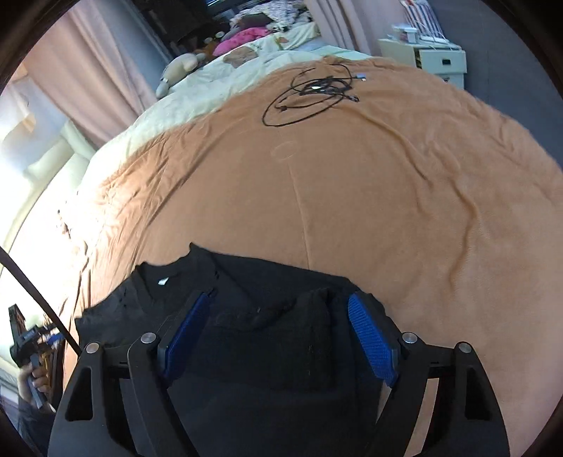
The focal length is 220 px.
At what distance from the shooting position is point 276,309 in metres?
0.217

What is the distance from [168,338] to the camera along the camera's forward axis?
7.3cm

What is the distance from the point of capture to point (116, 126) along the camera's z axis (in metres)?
1.037

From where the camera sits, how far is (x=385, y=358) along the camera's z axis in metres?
0.067

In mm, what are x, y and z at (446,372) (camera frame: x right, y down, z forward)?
(65, 52, 55)

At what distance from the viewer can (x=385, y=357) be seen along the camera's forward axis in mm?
68

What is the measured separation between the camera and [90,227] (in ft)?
2.293

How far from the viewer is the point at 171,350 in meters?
0.068

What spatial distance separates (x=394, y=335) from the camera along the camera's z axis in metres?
0.076

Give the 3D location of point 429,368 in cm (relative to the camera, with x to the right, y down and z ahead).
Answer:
(5.4, 4.7, 5.5)
